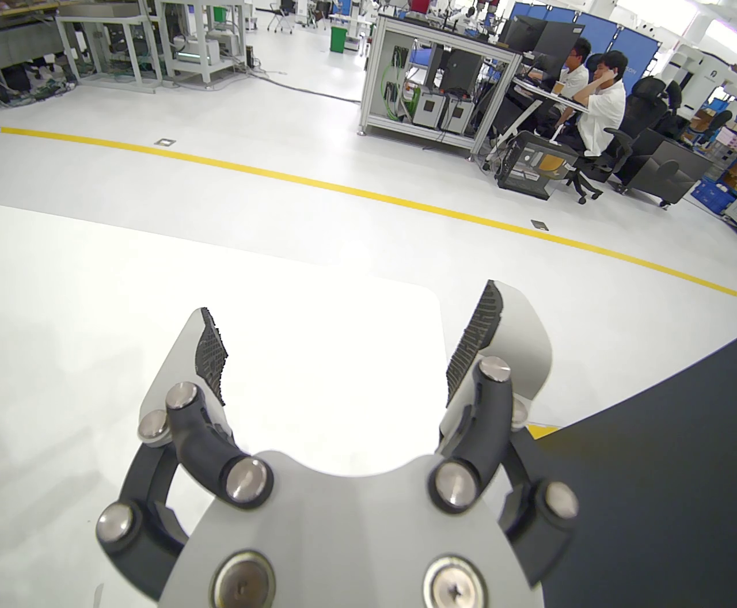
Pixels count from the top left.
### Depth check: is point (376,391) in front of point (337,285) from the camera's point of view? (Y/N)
Y

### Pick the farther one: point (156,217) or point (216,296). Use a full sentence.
Of point (156,217) and point (216,296), the camera is farther from point (156,217).

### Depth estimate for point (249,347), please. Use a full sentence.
The z-distance from the camera to point (249,347) is 13.5 inches.

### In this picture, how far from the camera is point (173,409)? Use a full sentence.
In camera coordinates, point (173,409) has a depth of 3.1 inches.

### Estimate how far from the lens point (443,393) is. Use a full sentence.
Along the camera's viewing axis, point (443,393) is 13.3 inches out.

